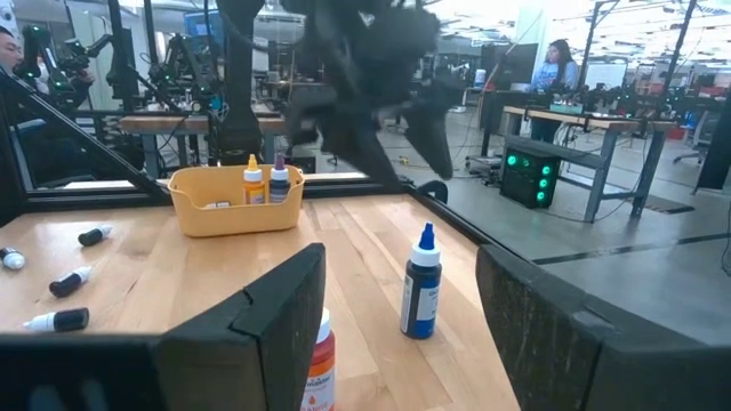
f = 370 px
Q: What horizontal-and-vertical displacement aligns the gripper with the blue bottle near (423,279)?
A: Right: 4.4 centimeters, down: 13.7 centimeters.
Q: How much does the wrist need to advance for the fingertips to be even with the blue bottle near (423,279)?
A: About 21.1 centimeters.
